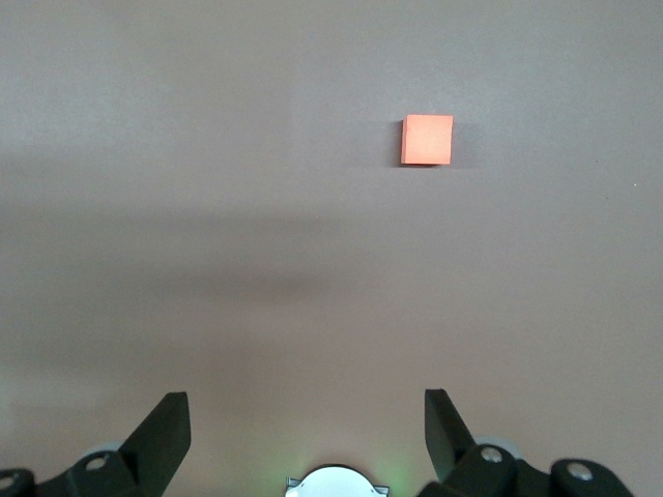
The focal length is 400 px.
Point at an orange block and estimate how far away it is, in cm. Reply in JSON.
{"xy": [427, 134], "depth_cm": 53.4}
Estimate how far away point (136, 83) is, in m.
0.591
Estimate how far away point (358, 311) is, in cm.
65.2
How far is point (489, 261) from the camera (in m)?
0.616
